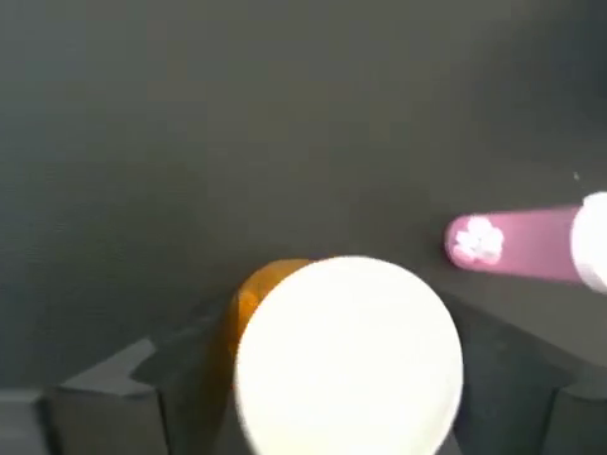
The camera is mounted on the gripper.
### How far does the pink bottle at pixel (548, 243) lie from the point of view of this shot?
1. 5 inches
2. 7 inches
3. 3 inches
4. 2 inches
1. 5 inches

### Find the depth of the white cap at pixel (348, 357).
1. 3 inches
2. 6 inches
1. 3 inches

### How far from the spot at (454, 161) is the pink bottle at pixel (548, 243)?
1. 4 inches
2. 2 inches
2. 2 inches

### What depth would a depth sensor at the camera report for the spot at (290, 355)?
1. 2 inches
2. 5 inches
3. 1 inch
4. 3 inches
4. 3 inches

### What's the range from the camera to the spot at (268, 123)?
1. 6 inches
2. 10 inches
1. 6 inches

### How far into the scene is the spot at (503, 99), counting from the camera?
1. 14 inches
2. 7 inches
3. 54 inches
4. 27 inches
2. 7 inches

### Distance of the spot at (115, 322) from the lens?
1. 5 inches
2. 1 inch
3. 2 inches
1. 5 inches

